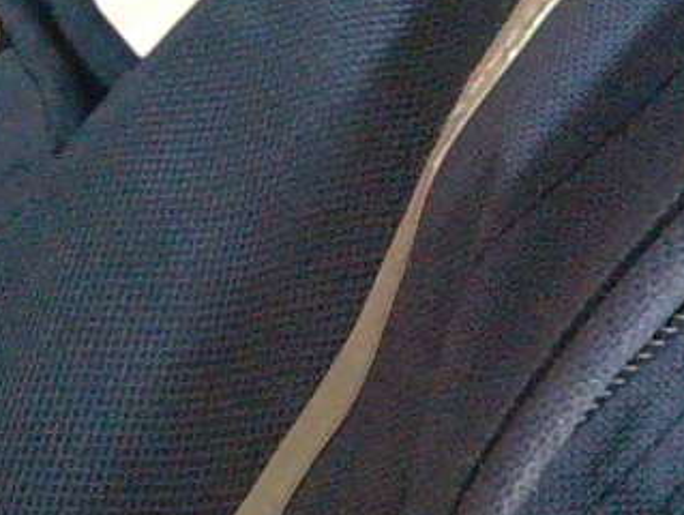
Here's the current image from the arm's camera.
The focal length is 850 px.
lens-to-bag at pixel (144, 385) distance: 15.4 cm
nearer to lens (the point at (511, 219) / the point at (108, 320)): the point at (511, 219)
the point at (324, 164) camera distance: 16.3 cm
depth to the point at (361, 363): 14.0 cm
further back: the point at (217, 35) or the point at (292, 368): the point at (217, 35)
